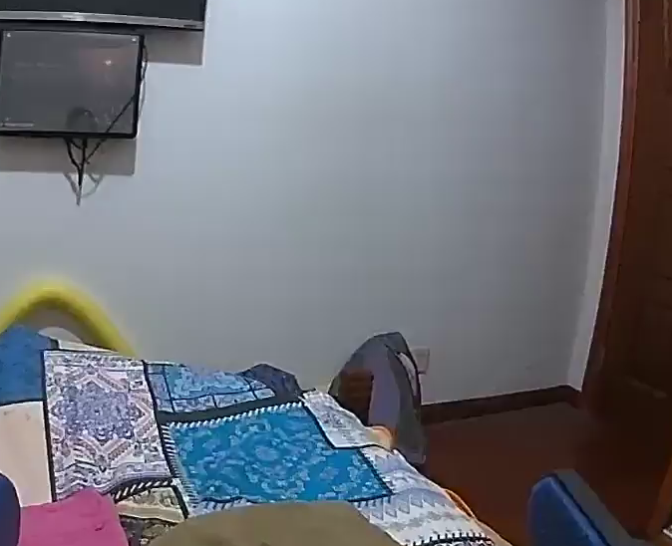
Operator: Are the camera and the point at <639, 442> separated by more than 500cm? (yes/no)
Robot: no
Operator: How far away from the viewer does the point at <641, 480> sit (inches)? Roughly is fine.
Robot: 76in
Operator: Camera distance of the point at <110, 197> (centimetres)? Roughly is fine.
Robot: 162cm
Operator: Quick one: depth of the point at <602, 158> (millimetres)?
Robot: 2458mm
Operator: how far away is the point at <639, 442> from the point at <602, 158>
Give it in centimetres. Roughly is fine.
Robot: 120cm
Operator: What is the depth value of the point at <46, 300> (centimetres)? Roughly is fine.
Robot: 157cm
